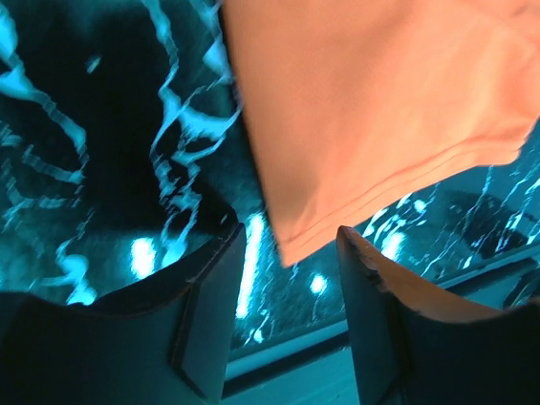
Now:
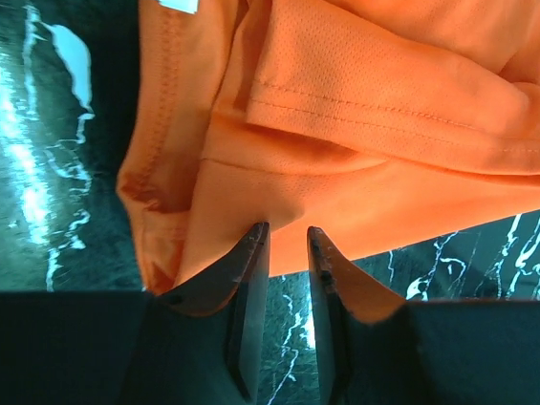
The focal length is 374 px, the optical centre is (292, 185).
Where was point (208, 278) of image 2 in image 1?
on the gripper
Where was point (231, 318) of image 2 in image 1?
on the gripper
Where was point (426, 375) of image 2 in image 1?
on the gripper
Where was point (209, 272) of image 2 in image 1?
on the gripper
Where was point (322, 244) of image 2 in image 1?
on the gripper
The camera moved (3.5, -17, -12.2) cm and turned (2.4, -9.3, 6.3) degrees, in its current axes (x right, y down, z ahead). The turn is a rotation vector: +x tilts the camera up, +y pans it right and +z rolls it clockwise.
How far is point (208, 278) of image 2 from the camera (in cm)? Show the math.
In image 1: it moves with the camera, so can't triangulate
Depth by eye ≈ 8.9 cm
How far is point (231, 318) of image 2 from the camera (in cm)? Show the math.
In image 1: it moves with the camera, so can't triangulate
Depth by eye ≈ 6.7 cm
